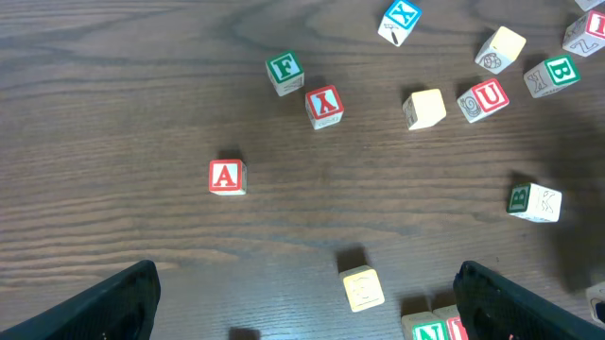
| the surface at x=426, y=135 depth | 12.9 in |
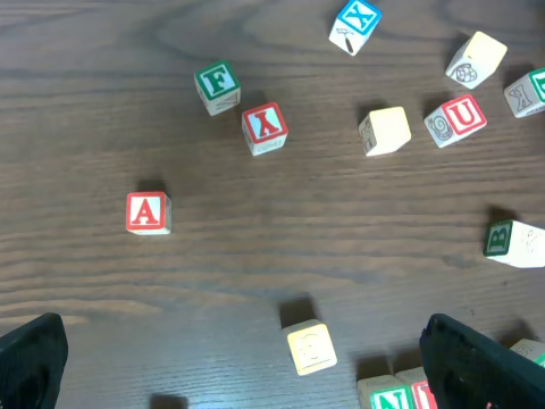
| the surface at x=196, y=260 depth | 12.1 in |
